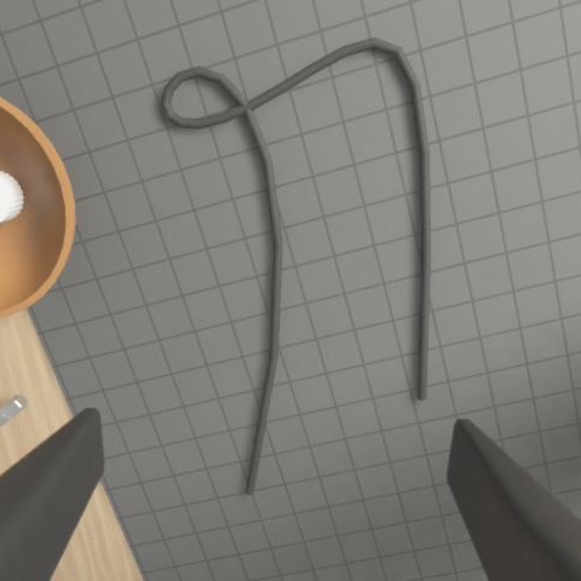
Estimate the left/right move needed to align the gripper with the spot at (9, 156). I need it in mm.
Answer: Close to 118 mm left.
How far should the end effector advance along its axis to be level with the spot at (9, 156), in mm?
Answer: Approx. 149 mm.
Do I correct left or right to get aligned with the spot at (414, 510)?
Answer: Right, as far as I can tell.
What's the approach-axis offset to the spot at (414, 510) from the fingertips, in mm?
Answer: Approximately 133 mm.
